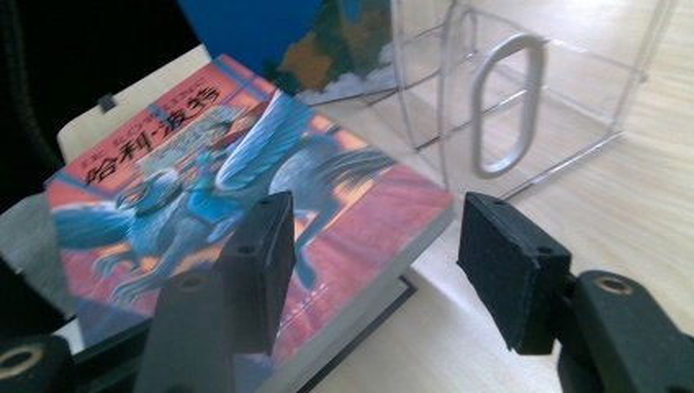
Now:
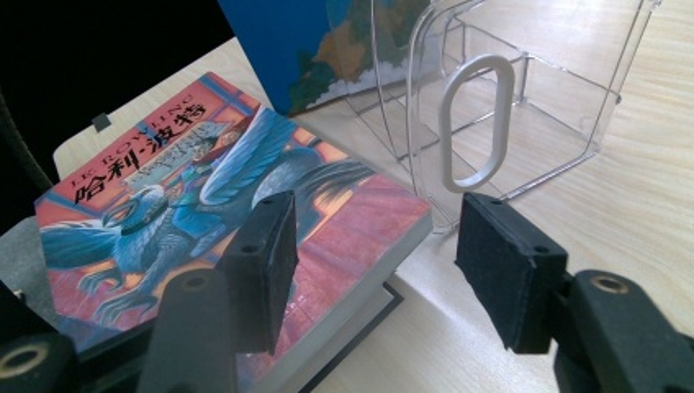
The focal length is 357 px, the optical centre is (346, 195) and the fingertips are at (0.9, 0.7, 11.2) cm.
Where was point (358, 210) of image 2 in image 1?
[379, 200]
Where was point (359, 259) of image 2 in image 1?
[381, 249]
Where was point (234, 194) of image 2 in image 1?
[251, 179]
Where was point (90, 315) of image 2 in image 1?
[107, 297]
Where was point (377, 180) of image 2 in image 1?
[398, 171]
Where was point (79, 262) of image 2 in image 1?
[93, 244]
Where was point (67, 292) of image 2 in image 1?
[82, 273]
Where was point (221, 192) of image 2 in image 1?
[238, 177]
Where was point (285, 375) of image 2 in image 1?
[306, 361]
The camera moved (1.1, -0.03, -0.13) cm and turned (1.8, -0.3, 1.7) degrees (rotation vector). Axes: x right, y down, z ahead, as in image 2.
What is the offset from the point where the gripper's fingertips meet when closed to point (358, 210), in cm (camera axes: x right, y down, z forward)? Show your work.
In image 1: (379, 200)
Lens distortion: small
Corrected for the turn = (379, 200) rotated by (-1.8, 0.3, -1.7) degrees = (381, 210)
Parallax in x = 381 − 358 = 23 px
Pixels from centre = 381 − 346 = 35 px
Depth = (focal length × move right − pixels from centre × move ahead) / parallax = (357 × 1.1 − 35 × (-0.13)) / 23 = (392.7 − (-4.55)) / 23 = 397.25 / 23 = 17.3 cm
Right of the camera = (x − centre x) × depth / focal length = (358 − 346) × 17.3 / 357 = 0.6 cm
Down from the camera = (y − centre y) × depth / focal length = (210 − 195) × 17.3 / 357 = 0.7 cm
Offset = (right, down, depth) − fingertips = (0.6, 0.7, 17.3) − (0.9, 0.7, 11.2) = (-0.3, 0.0, 6.1) cm
Between the fingers? no
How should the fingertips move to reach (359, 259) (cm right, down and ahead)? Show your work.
In image 1: (381, 249)
Lens distortion: small
Corrected for the turn = (381, 249) rotated by (-1.8, 0.3, -1.7) degrees = (385, 259)
Parallax in x = 385 − 359 = 26 px
Pixels from centre = 385 − 346 = 39 px
Depth = (focal length × move right − pixels from centre × move ahead) / parallax = (357 × 1.1 − 39 × (-0.13)) / 26 = (392.7 − (-5.07)) / 26 = 397.77 / 26 = 15.3 cm
Right of the camera = (x − centre x) × depth / focal length = (359 − 346) × 15.3 / 357 = 0.6 cm
Down from the camera = (y − centre y) × depth / focal length = (259 − 195) × 15.3 / 357 = 2.7 cm
Offset = (right, down, depth) − fingertips = (0.6, 2.7, 15.3) − (0.9, 0.7, 11.2) = (-0.3, 2.0, 4.1) cm
Between the fingers? no
